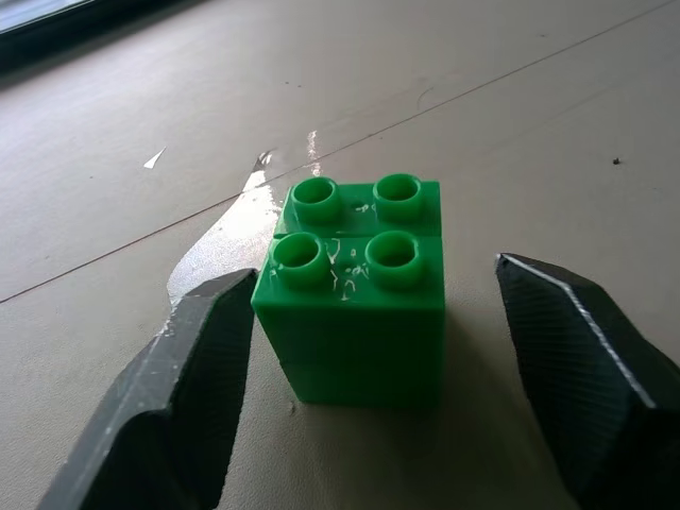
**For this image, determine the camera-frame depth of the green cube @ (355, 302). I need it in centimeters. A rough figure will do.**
Approximately 7 centimeters

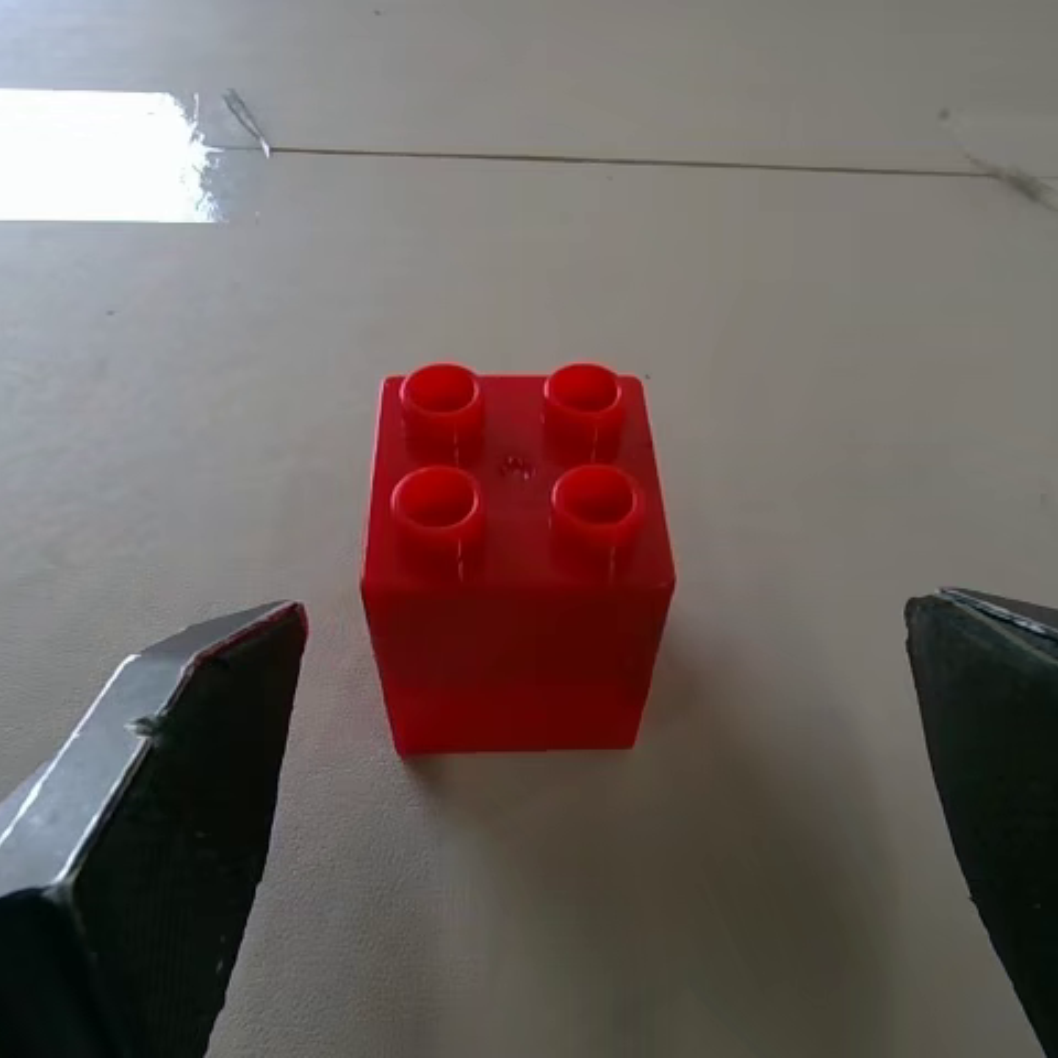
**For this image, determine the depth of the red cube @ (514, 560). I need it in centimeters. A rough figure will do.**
Approximately 10 centimeters

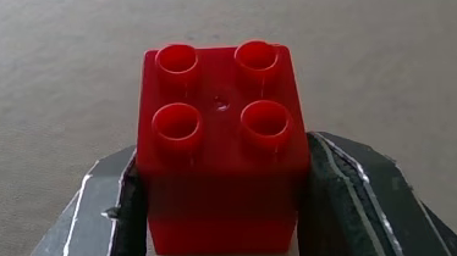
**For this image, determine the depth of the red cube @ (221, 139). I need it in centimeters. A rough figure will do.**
Approximately 9 centimeters

